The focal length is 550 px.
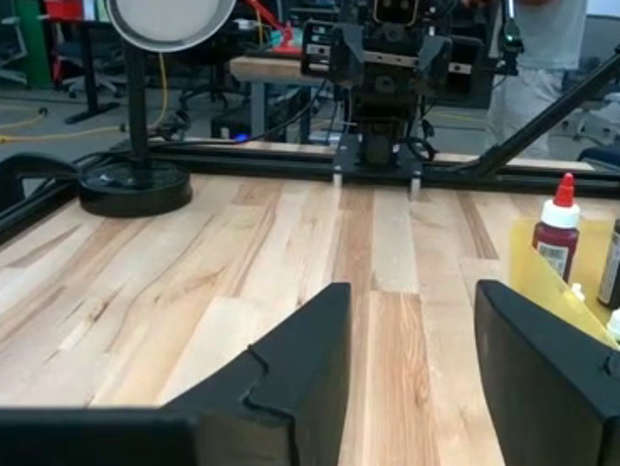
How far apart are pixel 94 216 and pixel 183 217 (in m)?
0.096

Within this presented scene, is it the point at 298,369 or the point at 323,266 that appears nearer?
the point at 298,369

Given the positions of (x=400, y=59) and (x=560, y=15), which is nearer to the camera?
(x=400, y=59)

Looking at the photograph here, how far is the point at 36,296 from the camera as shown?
470 millimetres

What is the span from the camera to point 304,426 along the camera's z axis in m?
0.066

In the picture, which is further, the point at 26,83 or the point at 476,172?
the point at 26,83

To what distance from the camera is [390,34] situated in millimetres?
552

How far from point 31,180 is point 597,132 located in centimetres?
385.1

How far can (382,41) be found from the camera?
1.813 ft

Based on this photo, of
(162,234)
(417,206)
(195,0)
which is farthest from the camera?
(417,206)

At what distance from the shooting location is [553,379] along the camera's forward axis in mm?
69

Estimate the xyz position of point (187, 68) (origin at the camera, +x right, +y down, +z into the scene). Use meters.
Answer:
(-0.691, -0.941, 3.161)

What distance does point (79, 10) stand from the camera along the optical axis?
335.1cm

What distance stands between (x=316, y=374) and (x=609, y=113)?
4318 millimetres

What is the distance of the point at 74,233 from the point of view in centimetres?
58.9

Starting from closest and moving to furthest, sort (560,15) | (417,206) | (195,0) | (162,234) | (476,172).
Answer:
1. (195,0)
2. (162,234)
3. (417,206)
4. (476,172)
5. (560,15)

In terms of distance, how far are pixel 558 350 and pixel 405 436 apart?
273 millimetres

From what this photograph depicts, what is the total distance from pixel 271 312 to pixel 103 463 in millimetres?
415

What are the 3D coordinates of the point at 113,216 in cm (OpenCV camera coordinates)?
(-21.5, -1.9, 62.8)

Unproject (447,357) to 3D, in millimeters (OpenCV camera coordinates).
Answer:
(102, 91, 394)

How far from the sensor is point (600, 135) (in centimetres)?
363.2

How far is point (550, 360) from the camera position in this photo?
70 millimetres
